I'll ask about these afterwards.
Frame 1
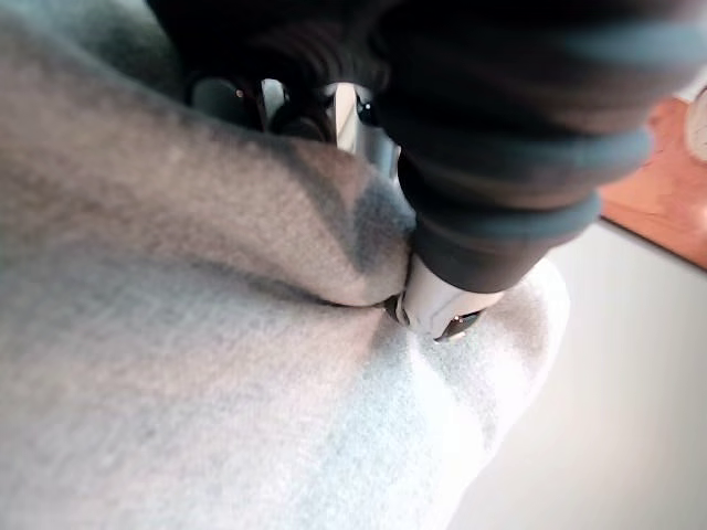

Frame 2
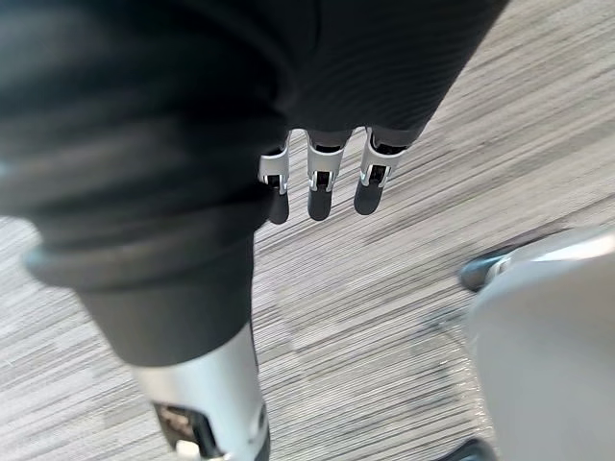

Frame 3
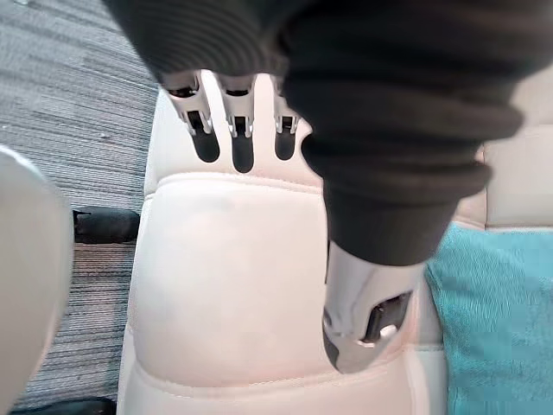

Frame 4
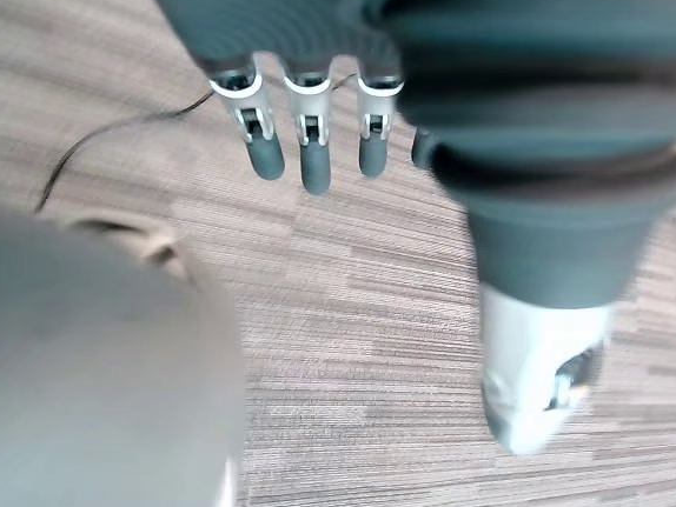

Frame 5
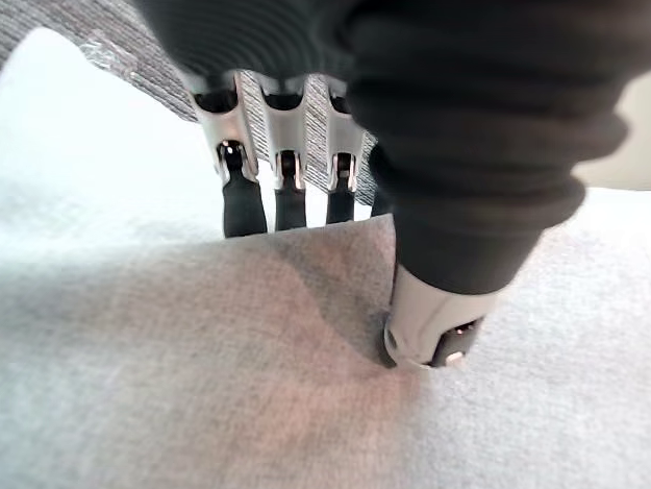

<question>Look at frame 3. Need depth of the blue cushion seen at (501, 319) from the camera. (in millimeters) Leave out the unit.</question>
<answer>291</answer>
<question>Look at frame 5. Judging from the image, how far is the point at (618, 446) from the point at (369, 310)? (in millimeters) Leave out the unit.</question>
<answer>98</answer>
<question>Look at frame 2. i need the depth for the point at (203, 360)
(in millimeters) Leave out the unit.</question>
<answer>65</answer>
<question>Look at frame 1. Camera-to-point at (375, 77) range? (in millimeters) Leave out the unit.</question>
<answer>60</answer>
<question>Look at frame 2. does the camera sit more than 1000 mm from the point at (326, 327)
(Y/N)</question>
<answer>N</answer>
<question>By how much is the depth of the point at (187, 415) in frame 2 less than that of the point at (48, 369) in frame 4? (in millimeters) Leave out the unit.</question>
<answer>104</answer>
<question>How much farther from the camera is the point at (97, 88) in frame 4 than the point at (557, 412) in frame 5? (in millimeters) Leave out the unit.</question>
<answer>434</answer>
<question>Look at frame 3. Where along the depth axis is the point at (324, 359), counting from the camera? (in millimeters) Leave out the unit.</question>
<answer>234</answer>
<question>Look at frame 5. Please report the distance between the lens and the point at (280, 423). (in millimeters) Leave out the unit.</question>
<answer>100</answer>
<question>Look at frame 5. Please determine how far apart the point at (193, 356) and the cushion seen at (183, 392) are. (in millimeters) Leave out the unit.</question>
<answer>11</answer>
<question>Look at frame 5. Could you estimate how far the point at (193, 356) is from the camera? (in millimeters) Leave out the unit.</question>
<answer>105</answer>
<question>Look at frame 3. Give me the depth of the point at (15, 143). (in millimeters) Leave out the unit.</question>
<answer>467</answer>
